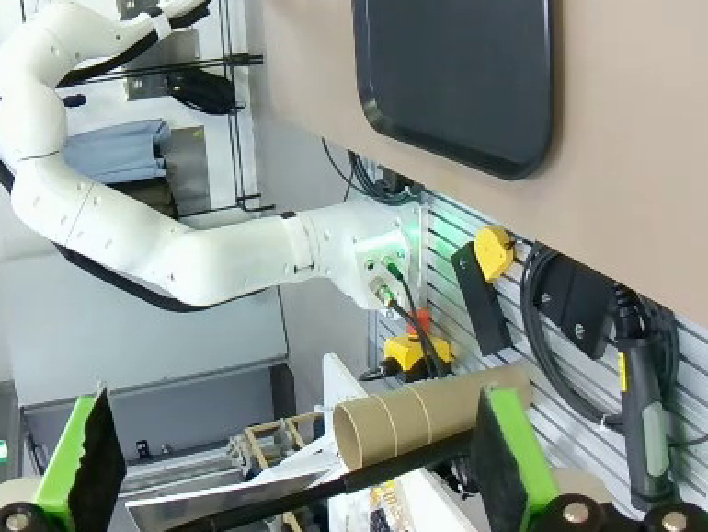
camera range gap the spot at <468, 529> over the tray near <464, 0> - 1.2 ft
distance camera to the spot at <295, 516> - 10.0 ft
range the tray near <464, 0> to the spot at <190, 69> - 12.6 ft
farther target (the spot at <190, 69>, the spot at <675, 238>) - The spot at <190, 69>
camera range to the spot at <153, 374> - 14.9 ft
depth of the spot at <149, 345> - 14.7 ft
